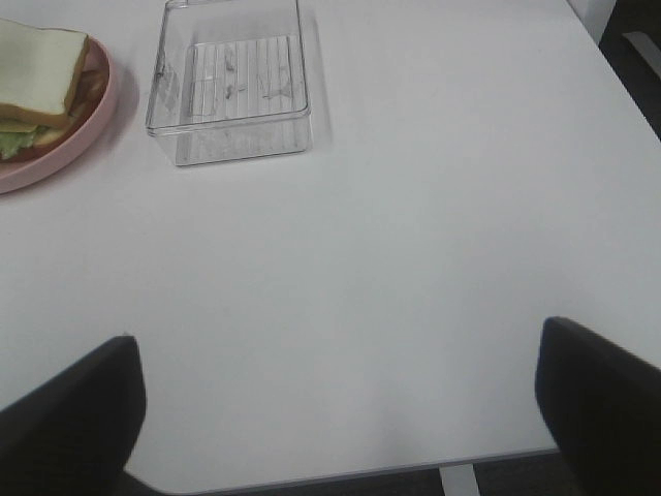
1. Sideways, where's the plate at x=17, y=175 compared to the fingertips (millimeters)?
Left by 246 mm.
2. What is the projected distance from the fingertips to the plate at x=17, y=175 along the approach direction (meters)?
0.312 m.
